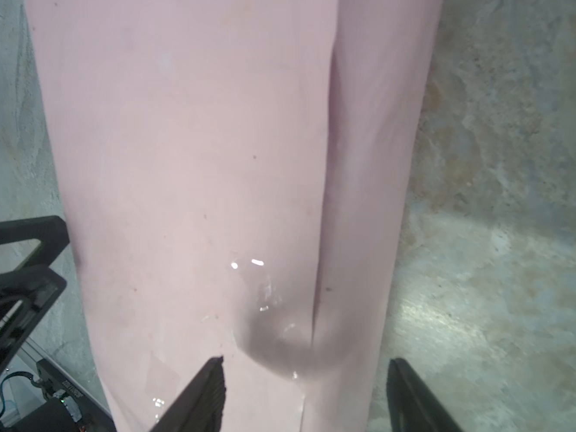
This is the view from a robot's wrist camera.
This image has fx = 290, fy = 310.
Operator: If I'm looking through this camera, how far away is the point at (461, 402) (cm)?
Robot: Depth: 14.7 centimeters.
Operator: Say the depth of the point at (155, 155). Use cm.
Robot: The camera is 10.2 centimeters from the point at (155, 155).
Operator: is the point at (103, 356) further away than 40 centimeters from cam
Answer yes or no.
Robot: No.
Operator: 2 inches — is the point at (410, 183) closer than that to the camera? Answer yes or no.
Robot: No.
